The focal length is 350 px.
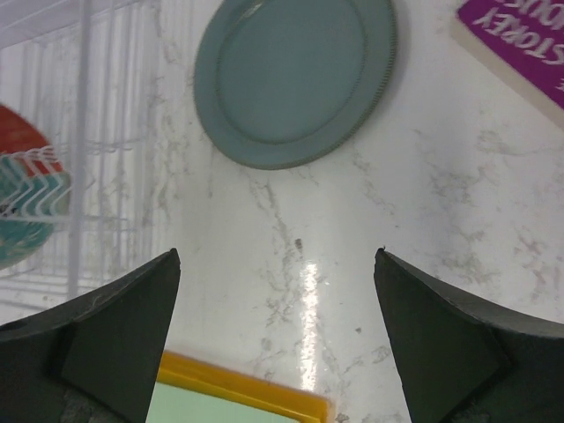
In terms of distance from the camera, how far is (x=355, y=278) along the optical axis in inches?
12.39

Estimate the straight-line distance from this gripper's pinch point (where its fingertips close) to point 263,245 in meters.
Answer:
0.210

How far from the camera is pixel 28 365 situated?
0.061m

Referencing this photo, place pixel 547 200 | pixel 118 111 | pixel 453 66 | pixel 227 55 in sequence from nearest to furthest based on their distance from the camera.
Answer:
pixel 547 200, pixel 453 66, pixel 227 55, pixel 118 111

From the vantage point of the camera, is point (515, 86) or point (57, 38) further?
point (57, 38)

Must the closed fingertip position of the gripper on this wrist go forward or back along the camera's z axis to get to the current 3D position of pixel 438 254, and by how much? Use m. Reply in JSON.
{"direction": "forward", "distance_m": 0.137}

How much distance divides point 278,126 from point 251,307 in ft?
0.618

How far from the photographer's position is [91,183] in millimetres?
483

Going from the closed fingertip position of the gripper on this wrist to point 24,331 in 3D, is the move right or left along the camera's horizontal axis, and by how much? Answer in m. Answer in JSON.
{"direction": "left", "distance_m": 0.050}

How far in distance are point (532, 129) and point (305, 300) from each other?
0.781ft

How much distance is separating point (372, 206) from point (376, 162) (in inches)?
1.59

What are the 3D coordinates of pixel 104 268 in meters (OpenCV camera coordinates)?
(-0.236, 0.075, 0.459)

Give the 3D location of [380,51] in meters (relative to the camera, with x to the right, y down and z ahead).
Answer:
(0.088, -0.142, 0.302)

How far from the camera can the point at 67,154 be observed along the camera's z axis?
51.2 centimetres

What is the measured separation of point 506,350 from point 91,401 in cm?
9.0

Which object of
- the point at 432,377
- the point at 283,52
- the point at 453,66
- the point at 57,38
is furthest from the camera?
the point at 57,38

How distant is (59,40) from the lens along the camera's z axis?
0.541 metres

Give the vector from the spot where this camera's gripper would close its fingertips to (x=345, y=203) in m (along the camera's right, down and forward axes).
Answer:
(0.063, -0.029, 0.175)

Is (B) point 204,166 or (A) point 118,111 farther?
(A) point 118,111

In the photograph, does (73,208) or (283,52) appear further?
(73,208)

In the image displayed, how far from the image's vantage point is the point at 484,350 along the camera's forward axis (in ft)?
0.229

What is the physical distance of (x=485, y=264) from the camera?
0.272 meters

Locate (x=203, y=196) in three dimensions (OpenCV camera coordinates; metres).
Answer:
(-0.089, -0.019, 0.396)

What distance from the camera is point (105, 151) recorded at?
475mm

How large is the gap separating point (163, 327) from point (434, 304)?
95 millimetres

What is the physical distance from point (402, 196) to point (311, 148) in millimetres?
92

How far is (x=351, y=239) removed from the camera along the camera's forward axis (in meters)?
0.319
